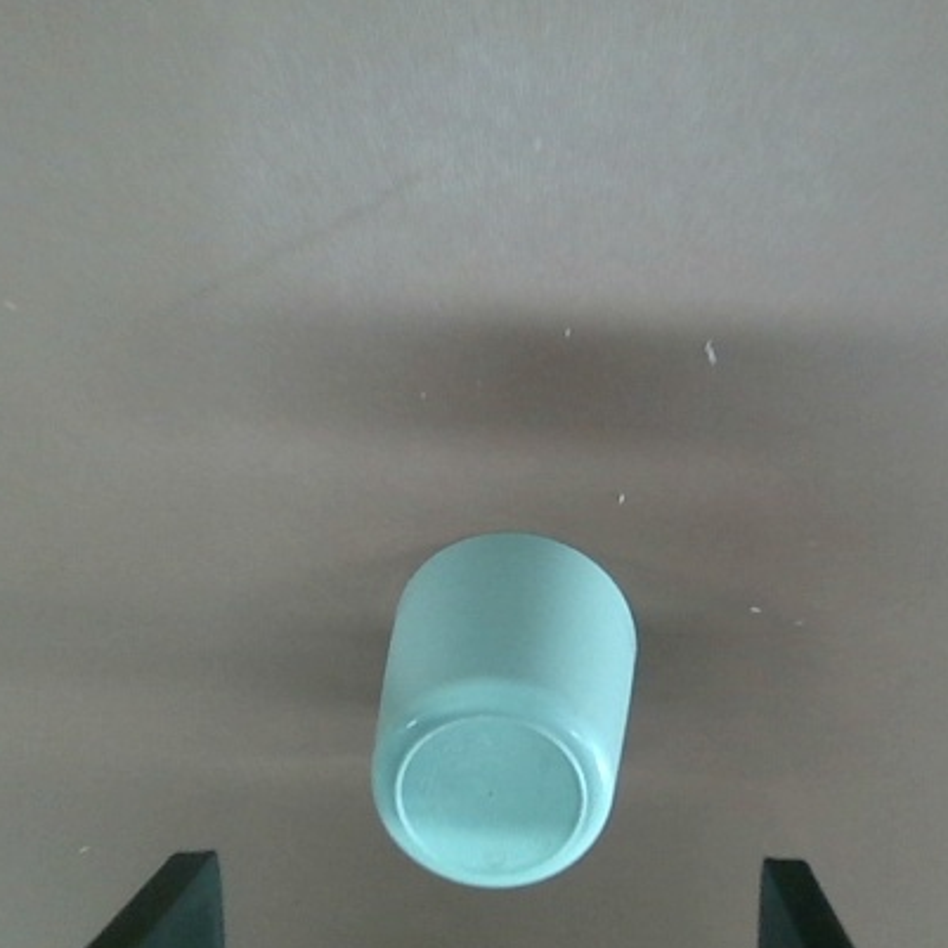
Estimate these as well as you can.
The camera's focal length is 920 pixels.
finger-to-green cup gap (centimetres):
4.6
